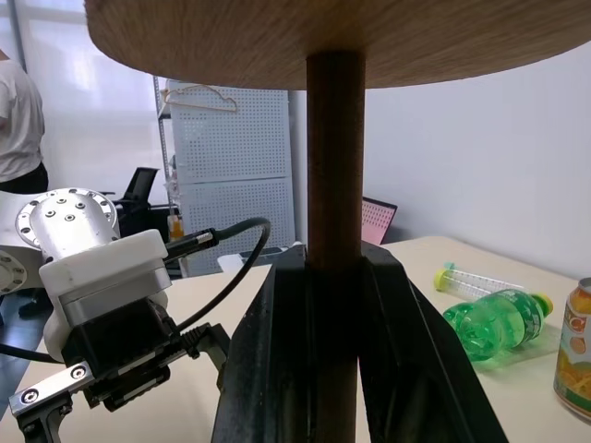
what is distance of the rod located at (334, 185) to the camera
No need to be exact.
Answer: 77 millimeters.
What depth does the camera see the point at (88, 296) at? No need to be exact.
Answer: 152 millimeters.
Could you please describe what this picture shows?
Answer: A gripper holds a brown rod beneath a round wooden piece, with another robot arm on the left, a green bottle and a can on a pale table, and a person partly visible in the background.
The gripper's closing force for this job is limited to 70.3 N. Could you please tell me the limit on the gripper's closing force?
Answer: The gripper's closing force is limited to 70.3 N.
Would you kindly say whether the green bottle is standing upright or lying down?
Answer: Lying on its side
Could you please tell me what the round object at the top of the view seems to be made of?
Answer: Wood
